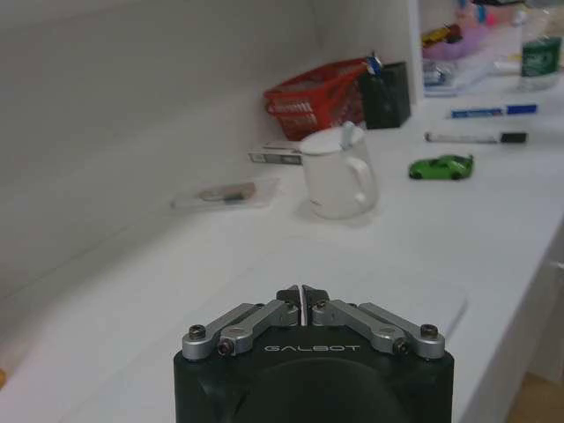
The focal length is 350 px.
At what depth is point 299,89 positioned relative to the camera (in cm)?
80.9

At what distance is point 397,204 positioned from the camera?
43.7cm

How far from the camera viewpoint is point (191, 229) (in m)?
0.541

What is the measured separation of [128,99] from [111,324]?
380 millimetres

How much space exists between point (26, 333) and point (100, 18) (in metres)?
0.463

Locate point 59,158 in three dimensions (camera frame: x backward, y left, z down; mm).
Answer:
(-532, 344, -89)

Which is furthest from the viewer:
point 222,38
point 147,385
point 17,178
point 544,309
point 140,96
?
point 222,38

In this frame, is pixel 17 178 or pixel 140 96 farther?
pixel 140 96

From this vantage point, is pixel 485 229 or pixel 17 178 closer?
pixel 485 229

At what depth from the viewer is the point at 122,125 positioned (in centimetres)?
58.5

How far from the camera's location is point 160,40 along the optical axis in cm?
60.0

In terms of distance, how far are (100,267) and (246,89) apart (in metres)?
0.457

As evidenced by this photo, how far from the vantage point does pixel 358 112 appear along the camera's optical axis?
71.8 cm

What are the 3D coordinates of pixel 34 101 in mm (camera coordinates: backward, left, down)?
(-497, 358, -165)

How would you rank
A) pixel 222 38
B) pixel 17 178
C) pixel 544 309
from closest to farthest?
pixel 544 309 < pixel 17 178 < pixel 222 38

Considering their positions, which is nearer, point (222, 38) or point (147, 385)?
point (147, 385)

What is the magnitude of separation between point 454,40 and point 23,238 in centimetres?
108.4

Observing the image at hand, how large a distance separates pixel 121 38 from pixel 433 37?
89.1 centimetres

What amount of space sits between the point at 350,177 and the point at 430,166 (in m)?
0.126

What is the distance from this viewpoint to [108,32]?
21.41 inches

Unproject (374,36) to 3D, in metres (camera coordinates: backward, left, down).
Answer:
(-0.752, -0.200, -0.391)

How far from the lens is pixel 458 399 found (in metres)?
0.221

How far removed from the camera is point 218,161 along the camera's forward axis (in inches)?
28.60
